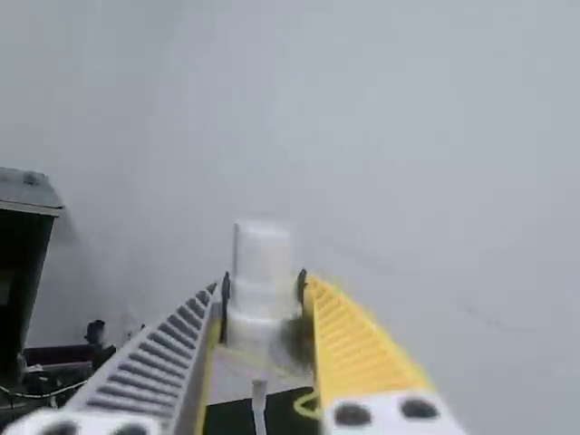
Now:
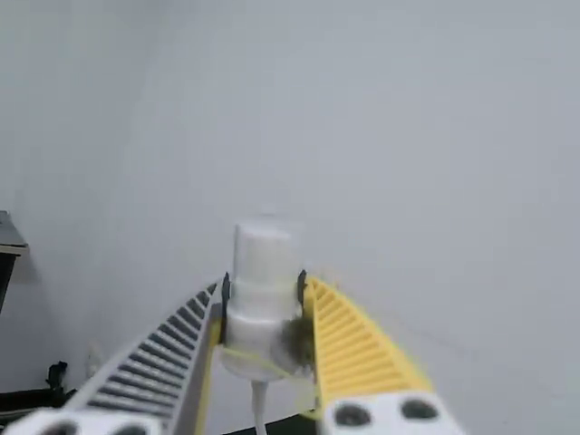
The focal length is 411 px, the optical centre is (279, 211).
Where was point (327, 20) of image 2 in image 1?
out of view
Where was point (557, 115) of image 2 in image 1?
out of view
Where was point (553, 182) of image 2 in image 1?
out of view
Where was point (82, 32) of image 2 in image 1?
out of view
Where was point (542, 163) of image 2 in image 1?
out of view
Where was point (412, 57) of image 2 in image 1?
out of view
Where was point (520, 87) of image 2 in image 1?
out of view
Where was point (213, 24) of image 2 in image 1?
out of view
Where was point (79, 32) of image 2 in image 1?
out of view
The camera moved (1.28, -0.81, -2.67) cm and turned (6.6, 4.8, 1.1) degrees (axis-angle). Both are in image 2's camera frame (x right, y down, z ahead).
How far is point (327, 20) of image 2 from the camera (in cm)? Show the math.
In image 1: out of view, so can't triangulate
Estimated depth ≈ 57.5 cm
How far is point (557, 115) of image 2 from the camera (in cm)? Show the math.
In image 1: out of view, so can't triangulate
Estimated depth ≈ 40.8 cm
